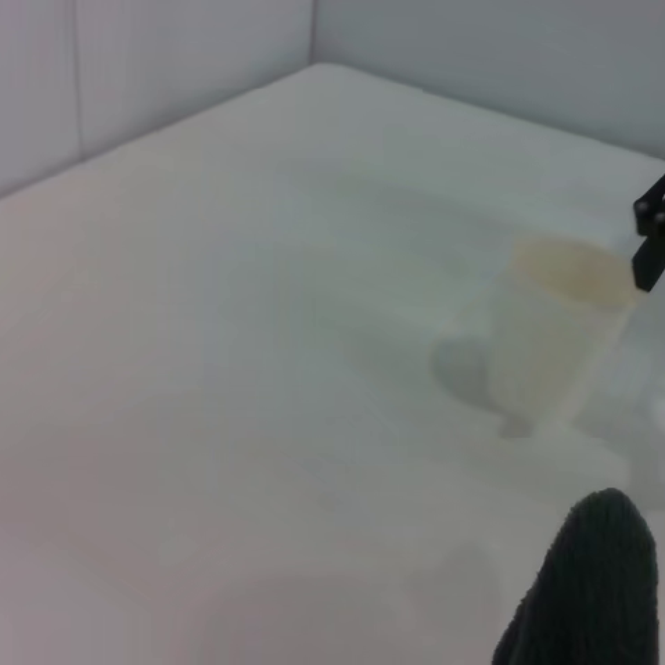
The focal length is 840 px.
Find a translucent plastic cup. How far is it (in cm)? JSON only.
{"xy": [563, 345], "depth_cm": 41.0}
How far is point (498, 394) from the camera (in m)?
0.439
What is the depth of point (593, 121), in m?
0.830
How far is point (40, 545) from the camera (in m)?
0.311
